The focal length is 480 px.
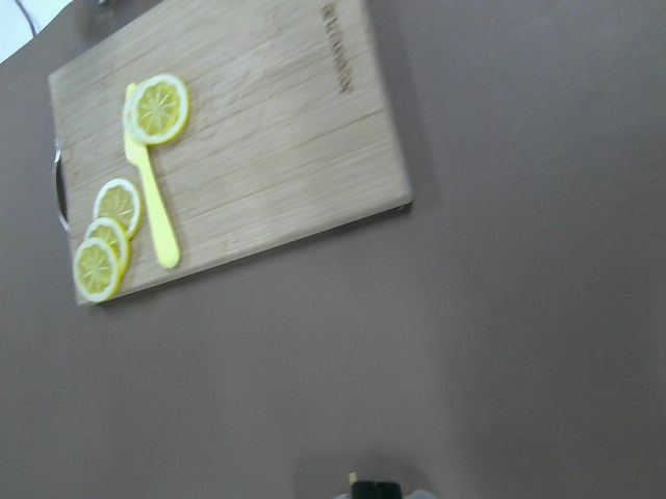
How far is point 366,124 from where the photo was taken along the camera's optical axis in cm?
33.3

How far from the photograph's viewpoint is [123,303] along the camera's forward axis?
1.473 ft

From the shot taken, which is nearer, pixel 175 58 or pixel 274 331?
pixel 274 331

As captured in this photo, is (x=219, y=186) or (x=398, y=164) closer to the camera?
(x=398, y=164)

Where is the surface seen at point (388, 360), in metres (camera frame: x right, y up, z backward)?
(0.038, -0.079, -0.336)

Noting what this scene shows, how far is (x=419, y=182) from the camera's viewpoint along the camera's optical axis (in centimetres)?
33.2

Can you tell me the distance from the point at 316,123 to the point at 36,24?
0.392m

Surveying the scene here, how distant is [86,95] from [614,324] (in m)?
0.480

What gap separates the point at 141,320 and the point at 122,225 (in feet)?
0.290

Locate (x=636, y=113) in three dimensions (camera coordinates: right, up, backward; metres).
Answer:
(0.176, 0.078, -0.279)

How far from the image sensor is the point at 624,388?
27.6 cm

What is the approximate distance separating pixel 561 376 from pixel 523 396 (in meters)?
0.026

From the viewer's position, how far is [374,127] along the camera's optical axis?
331 mm

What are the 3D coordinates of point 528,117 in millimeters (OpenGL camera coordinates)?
(122, 82, -304)

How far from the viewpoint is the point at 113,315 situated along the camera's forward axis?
0.454 metres

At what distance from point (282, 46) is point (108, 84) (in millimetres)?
189

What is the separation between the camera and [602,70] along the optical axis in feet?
0.943

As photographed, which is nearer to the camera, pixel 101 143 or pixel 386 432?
pixel 386 432

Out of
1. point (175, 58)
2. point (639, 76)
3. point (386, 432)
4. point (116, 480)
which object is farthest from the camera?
point (116, 480)

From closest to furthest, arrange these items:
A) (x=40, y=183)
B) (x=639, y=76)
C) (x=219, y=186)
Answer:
(x=639, y=76) < (x=219, y=186) < (x=40, y=183)

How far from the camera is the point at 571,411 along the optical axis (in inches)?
11.29

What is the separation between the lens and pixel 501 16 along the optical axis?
0.314 m

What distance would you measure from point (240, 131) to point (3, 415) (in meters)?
0.419
